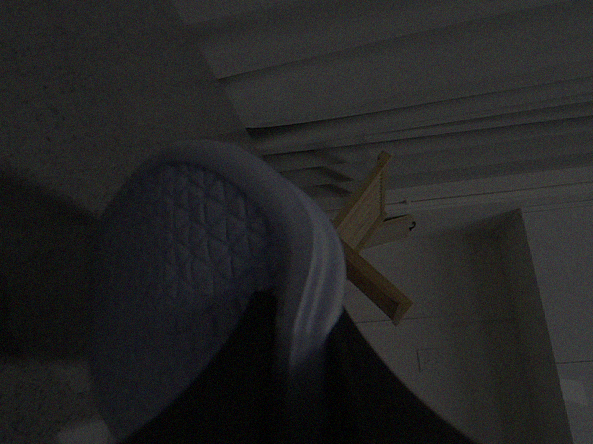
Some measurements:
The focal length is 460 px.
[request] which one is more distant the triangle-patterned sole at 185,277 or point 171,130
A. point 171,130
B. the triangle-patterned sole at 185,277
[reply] A
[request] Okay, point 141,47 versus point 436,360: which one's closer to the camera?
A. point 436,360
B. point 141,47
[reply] B
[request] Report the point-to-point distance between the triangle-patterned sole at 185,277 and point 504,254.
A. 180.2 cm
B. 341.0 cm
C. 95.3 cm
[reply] A
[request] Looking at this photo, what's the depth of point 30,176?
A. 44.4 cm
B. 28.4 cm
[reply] B
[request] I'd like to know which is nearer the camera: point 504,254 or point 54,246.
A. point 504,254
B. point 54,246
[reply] B
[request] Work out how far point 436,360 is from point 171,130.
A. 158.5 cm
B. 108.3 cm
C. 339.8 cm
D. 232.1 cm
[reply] A
